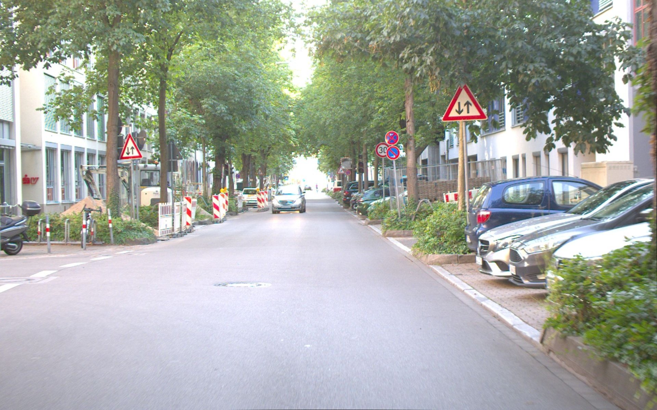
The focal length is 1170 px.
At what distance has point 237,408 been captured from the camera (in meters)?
7.94

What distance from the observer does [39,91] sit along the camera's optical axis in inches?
1965

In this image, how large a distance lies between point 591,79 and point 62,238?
16235 millimetres

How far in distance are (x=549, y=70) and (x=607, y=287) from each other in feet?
37.0

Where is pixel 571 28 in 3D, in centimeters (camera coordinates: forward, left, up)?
(2129, -446, 312)

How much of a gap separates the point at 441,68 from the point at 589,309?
12.1 m

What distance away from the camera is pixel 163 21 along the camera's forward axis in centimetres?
2876

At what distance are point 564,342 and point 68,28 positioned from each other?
70.6 ft

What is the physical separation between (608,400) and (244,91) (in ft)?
161

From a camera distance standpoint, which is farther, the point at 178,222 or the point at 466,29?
the point at 178,222

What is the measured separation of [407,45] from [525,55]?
249 cm

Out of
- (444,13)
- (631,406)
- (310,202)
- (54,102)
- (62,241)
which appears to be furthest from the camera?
(310,202)

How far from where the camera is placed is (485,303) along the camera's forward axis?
49.2ft

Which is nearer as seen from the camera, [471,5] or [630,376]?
[630,376]

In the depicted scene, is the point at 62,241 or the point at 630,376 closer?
the point at 630,376

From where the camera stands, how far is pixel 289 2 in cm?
4094

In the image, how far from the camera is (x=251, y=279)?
17546mm

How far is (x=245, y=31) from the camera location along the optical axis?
1546 inches

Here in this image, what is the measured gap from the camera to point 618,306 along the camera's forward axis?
33.7 feet

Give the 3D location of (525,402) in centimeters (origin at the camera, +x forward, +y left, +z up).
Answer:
(816, -138, -140)

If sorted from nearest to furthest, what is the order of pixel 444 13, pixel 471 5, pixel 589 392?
pixel 589 392, pixel 444 13, pixel 471 5

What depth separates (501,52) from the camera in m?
21.3

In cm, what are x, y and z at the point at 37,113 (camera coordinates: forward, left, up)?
(4993, 1228, 371)
